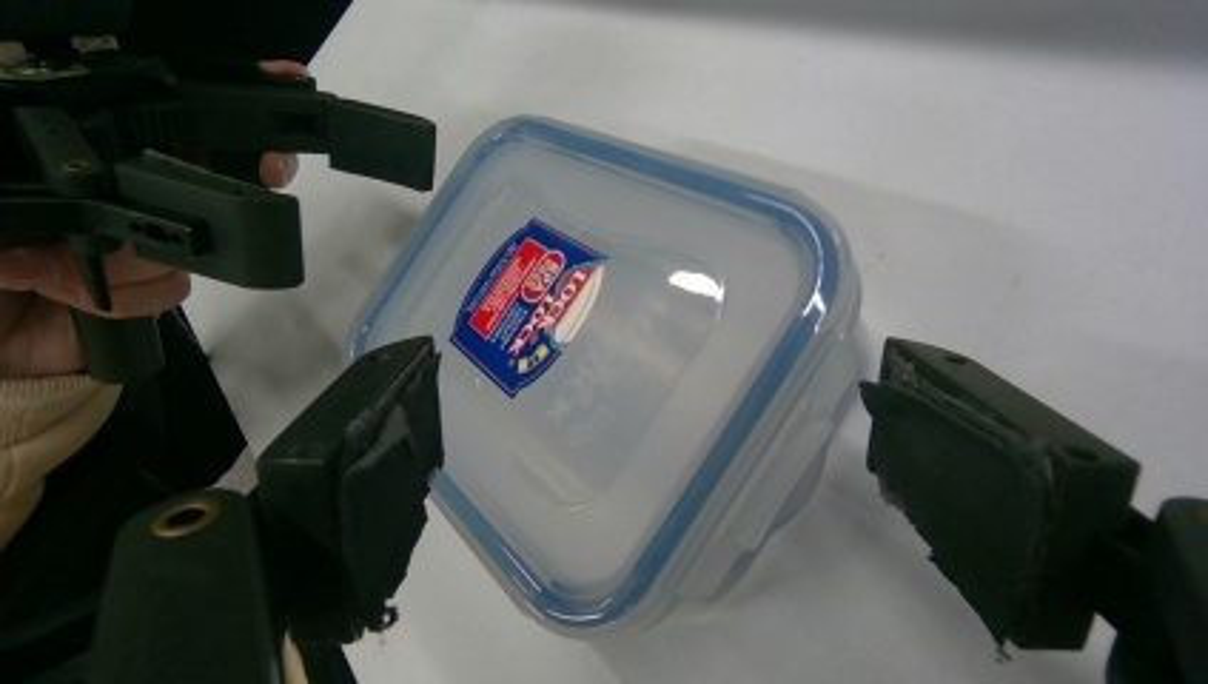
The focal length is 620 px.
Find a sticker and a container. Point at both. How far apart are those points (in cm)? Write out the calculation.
Sticker: pixel (525, 306), depth ~ 14.0 cm
Container: pixel (628, 283), depth ~ 12.7 cm
Difference across the image ~ 2.3 cm
Depth difference = 14.0 - 12.7 = 1.3 cm
Distance = sqrt(difference across the image**2 + depth difference**2) = sqrt(2.3**2 + 1.3**2) = 2.6 cm
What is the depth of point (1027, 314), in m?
0.132
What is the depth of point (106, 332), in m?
0.207
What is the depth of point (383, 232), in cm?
29.0
